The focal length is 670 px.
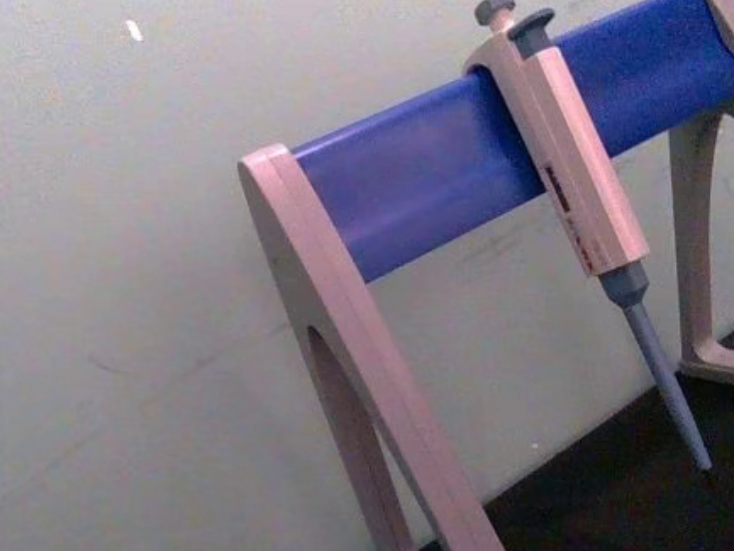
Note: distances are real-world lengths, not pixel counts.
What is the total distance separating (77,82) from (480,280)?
26.1 cm

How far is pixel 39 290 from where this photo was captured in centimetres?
34.4

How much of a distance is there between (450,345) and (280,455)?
0.126 metres

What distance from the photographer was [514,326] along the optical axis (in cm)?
44.3

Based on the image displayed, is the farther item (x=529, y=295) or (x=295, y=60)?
(x=529, y=295)

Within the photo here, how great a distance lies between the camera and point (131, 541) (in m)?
0.370

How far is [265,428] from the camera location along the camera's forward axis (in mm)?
392

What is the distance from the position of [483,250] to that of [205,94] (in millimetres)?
194

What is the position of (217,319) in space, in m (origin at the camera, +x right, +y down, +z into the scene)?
(-0.085, 0.025, 0.378)

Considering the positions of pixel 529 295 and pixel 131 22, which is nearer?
pixel 131 22

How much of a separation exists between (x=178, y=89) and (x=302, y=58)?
7.2cm

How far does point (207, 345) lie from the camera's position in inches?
14.86

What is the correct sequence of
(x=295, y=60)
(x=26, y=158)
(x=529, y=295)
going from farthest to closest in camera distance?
(x=529, y=295), (x=295, y=60), (x=26, y=158)

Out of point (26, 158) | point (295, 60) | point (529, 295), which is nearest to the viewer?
point (26, 158)

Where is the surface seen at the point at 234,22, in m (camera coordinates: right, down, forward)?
(-0.072, -0.138, 0.368)

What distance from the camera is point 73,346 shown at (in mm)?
352

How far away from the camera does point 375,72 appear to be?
1.313 feet

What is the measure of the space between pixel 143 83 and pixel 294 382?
0.613 ft

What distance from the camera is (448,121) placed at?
205mm

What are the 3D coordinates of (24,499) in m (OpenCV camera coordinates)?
(-0.186, 0.121, 0.348)

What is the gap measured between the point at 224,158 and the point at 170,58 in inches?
2.33

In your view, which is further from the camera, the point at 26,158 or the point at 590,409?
the point at 590,409

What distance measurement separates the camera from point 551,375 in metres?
0.453
